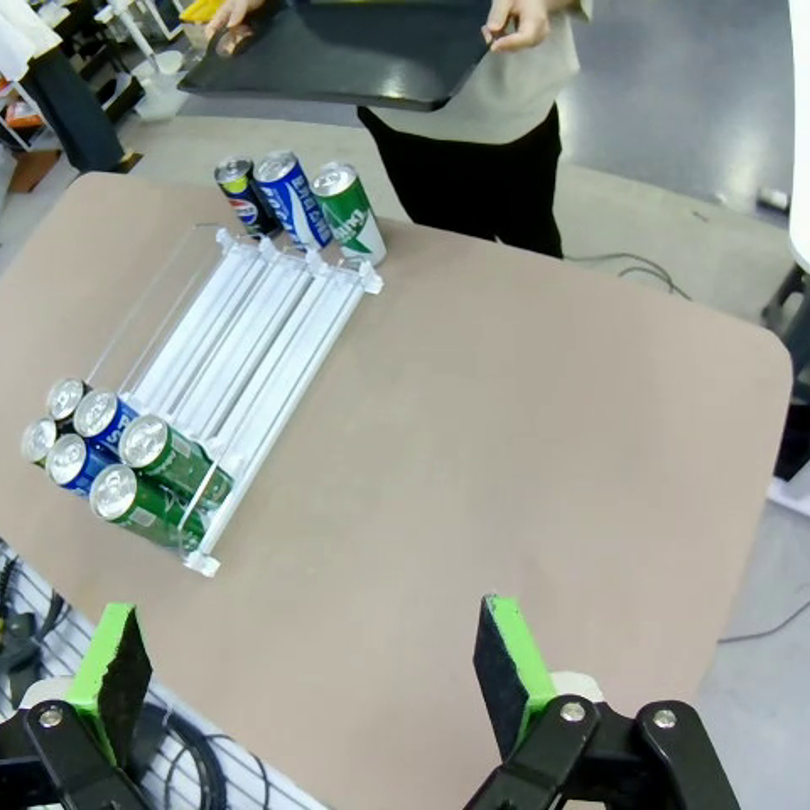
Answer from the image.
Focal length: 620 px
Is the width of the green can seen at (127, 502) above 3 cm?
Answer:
yes
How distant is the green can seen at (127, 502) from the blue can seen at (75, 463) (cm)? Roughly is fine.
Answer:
Estimated: 8 cm.
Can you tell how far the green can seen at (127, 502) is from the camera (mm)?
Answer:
Depth: 512 mm.
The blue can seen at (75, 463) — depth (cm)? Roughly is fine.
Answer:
55 cm from the camera.
